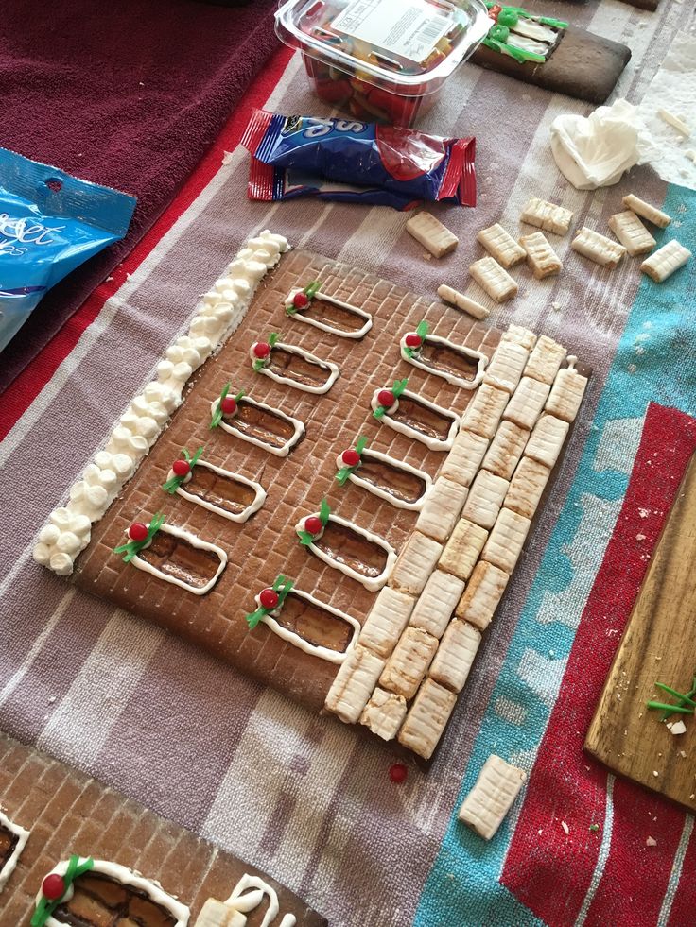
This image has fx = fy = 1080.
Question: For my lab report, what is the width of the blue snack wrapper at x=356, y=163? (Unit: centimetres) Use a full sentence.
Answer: The blue snack wrapper at x=356, y=163 is approximately 4.2 centimetres in width.

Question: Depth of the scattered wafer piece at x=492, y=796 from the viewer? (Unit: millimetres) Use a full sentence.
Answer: The scattered wafer piece at x=492, y=796 appears at a camera distance of 436 millimetres.

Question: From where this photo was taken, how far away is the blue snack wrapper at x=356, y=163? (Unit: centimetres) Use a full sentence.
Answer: Relative to the camera, the blue snack wrapper at x=356, y=163 sits at a depth of 57.9 centimetres.

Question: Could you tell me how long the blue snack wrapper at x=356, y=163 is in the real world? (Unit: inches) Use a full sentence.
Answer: Based on the photo, the length of the blue snack wrapper at x=356, y=163 is estimated at 5.0 inches.

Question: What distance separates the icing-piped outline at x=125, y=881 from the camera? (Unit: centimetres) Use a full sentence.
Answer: Along the camera's viewing axis, the icing-piped outline at x=125, y=881 is 40.4 centimetres out.

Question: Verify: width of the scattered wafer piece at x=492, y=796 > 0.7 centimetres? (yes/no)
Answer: yes

